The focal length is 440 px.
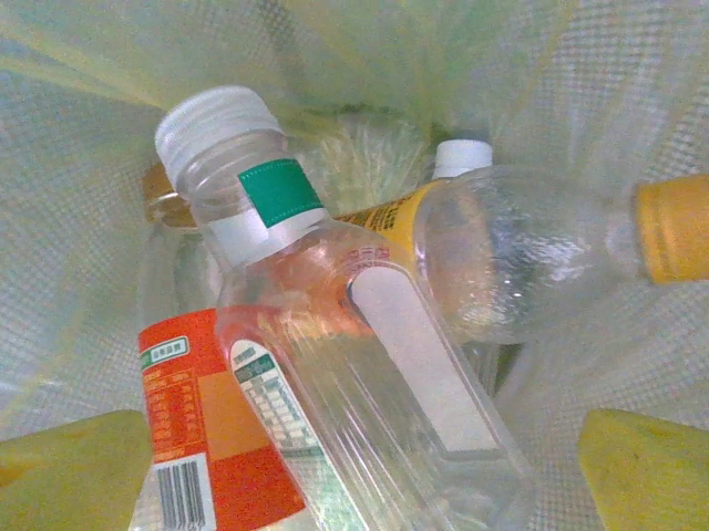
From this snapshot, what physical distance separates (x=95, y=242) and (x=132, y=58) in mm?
82

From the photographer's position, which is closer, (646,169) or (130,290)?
(646,169)

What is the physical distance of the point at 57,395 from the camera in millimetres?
155

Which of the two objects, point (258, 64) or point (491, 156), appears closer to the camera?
point (258, 64)

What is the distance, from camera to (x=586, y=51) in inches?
5.16

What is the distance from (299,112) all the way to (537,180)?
0.461ft

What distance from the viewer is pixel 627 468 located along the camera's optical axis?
7.9 cm

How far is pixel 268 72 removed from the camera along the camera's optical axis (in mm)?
180

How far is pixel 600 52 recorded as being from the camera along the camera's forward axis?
12.7 centimetres

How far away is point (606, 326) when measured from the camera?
0.176m

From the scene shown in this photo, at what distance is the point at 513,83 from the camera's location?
0.551ft

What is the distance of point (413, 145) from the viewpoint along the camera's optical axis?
0.845 ft

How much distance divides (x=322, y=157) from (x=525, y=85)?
0.128 meters

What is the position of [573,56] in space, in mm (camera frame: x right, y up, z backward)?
(69, 68, -137)

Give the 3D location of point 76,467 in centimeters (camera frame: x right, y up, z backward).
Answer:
(-4.5, -3.2, -7.0)

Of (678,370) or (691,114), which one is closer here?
(691,114)

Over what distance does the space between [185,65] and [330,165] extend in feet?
0.407
